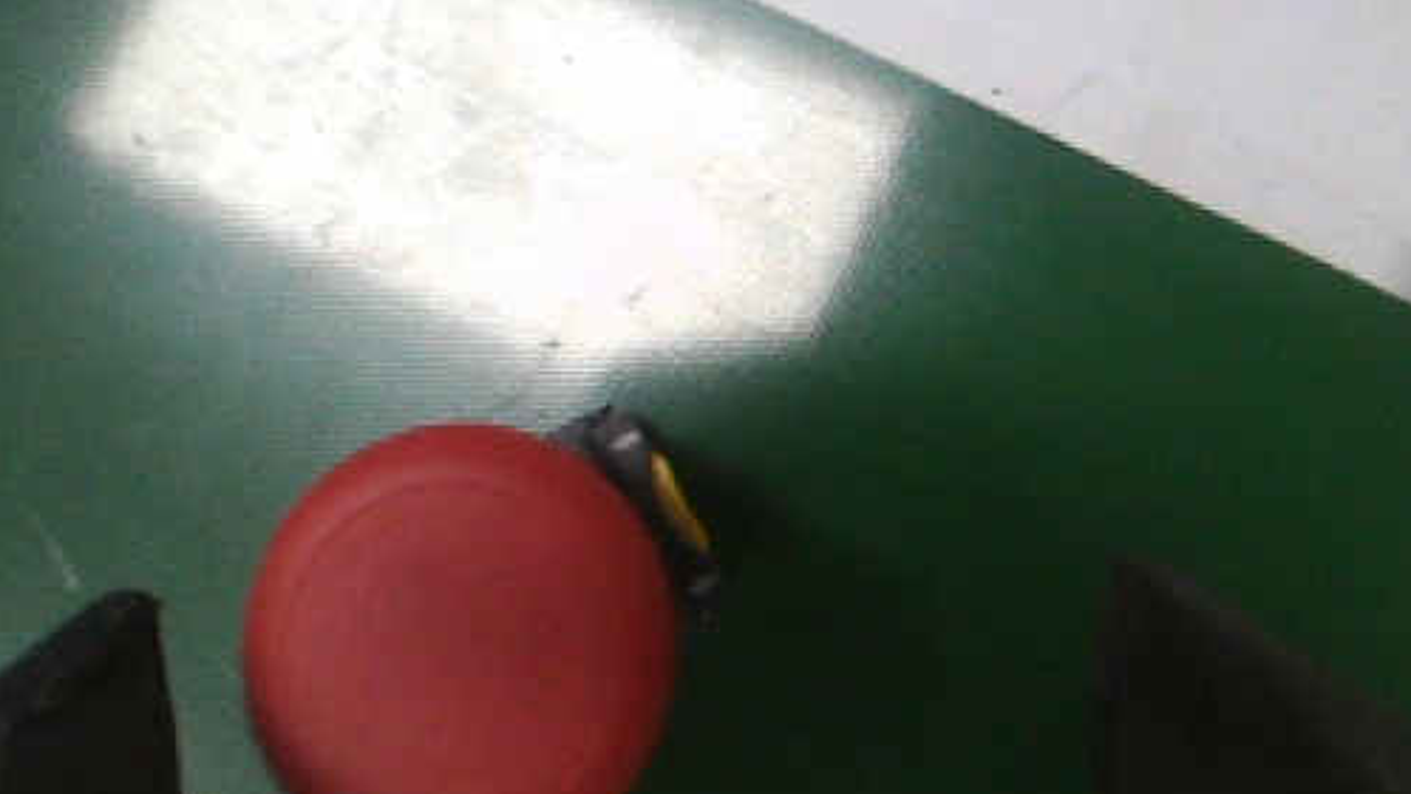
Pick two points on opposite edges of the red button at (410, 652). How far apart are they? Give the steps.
Physical span ≈ 3.5 cm
Opposite edges: (247, 652), (675, 652)
Span in the image = 675 - 247 = 428 px
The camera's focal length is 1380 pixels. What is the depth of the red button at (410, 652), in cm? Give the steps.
Distance from the camera = focal length × physical span / span in the image = 1380 × 3.5 / 428 = 11.3 cm
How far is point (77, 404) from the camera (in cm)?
19.9
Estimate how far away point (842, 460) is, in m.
0.189
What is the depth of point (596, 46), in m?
0.197
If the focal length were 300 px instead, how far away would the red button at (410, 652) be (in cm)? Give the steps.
Distance from the camera = focal length × physical span / span in the image = 300 × 3.5 / 428 = 2.5 cm
